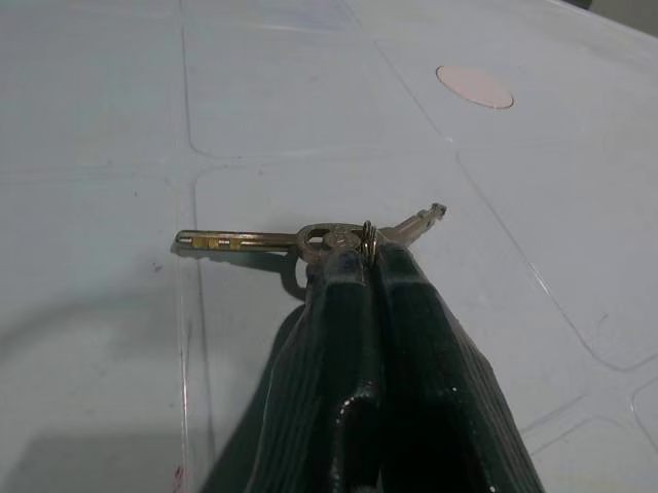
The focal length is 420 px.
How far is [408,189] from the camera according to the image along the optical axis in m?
0.157

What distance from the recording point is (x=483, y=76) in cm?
26.3

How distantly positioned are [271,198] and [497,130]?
0.457 ft

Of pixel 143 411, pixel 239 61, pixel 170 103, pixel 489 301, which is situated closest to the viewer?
pixel 143 411

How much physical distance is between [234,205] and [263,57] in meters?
0.107

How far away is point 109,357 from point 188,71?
0.419 ft

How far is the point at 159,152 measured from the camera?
0.445ft

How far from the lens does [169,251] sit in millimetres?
115

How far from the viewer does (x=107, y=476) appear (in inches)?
3.07

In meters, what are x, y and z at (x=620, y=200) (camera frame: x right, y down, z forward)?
(0.140, -0.020, 0.199)

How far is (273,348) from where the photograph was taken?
0.334ft

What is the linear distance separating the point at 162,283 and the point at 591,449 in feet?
0.375

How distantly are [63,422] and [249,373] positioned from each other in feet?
0.122

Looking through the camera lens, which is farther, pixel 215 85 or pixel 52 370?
pixel 215 85

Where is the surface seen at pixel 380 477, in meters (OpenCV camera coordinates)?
(0.008, 0.035, 0.063)

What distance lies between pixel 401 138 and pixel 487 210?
0.049 meters

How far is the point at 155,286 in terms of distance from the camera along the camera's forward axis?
10.6 centimetres

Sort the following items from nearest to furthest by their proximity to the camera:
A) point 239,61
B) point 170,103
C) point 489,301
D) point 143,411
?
1. point 143,411
2. point 489,301
3. point 170,103
4. point 239,61

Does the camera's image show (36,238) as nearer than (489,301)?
Yes

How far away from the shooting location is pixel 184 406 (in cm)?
8.9

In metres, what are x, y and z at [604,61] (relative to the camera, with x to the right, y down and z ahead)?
(0.247, -0.164, 0.374)

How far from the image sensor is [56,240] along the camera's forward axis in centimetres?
10.8

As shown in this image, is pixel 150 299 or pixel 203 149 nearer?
pixel 150 299
